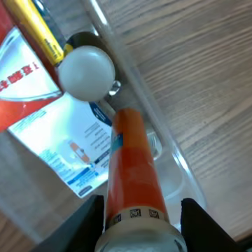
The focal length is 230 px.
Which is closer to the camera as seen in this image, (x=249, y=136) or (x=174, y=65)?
(x=174, y=65)

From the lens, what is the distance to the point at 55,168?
22.0 centimetres

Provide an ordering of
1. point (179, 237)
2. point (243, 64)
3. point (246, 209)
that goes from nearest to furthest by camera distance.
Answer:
point (179, 237)
point (243, 64)
point (246, 209)

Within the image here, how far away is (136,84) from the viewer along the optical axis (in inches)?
9.51

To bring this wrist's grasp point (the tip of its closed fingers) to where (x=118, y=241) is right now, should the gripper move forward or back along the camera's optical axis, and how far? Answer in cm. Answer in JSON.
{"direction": "back", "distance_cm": 1.9}

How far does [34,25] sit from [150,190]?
16.2cm

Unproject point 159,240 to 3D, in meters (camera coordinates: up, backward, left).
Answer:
(-0.038, -0.075, -0.011)

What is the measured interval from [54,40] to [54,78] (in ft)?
0.14

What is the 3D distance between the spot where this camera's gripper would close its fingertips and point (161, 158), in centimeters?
18.3

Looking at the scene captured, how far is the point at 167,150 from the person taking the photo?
27.0 centimetres

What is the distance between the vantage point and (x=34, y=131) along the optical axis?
0.21m

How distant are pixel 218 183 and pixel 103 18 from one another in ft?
0.79

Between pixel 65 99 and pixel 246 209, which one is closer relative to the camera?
pixel 65 99

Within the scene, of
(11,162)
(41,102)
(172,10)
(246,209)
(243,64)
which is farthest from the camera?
(246,209)

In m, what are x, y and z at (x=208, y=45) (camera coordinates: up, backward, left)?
(0.083, -0.231, -0.086)

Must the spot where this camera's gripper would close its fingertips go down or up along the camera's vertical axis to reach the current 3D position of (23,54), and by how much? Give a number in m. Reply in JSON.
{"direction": "up", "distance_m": 0.084}

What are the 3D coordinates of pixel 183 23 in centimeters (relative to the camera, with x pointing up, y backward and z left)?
(10.2, -22.3, -5.8)

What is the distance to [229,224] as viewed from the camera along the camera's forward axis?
1.041ft

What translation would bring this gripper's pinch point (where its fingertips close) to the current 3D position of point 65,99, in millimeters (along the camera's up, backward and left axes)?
(57, -103, 57)

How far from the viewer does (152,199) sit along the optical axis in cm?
9.3

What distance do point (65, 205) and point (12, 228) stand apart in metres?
0.08

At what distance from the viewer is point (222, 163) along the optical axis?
281 millimetres

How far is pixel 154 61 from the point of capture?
0.769ft

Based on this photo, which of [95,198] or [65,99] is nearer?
[95,198]

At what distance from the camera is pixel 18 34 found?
15.9 cm

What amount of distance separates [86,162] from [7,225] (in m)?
0.16

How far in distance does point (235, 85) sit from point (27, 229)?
31.2 cm
